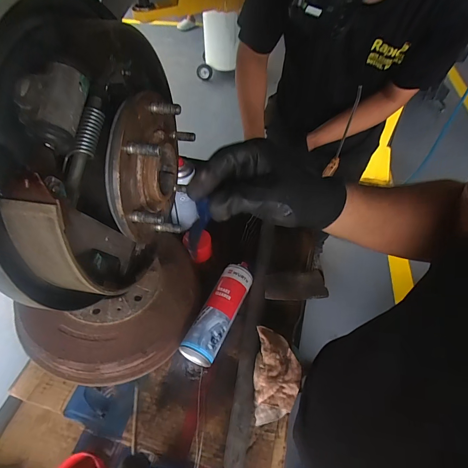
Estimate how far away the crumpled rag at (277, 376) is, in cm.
52.5
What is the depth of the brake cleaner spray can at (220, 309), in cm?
61.2
